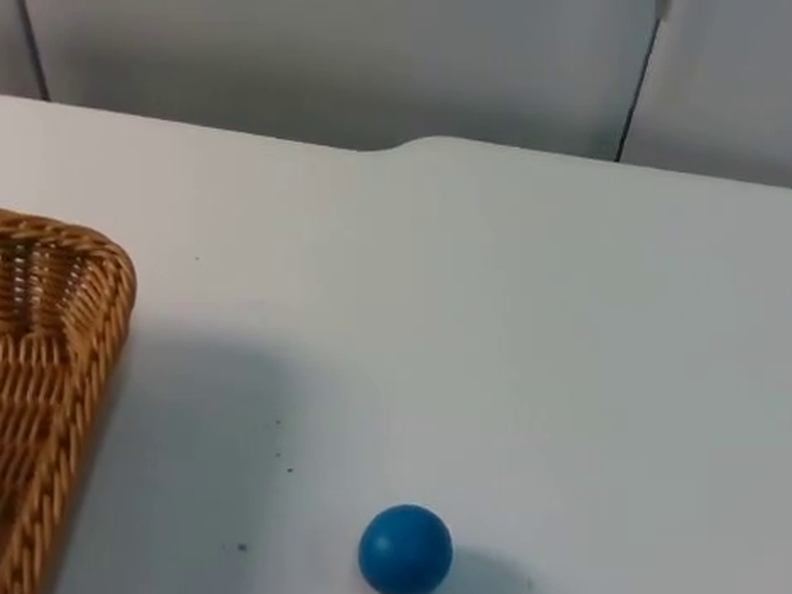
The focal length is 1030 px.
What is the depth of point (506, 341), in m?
0.59
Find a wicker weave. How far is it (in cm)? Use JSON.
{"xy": [27, 295], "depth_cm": 52.4}
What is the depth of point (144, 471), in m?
0.51
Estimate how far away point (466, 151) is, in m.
0.69
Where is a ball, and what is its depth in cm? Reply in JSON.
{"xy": [407, 554], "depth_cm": 45.5}
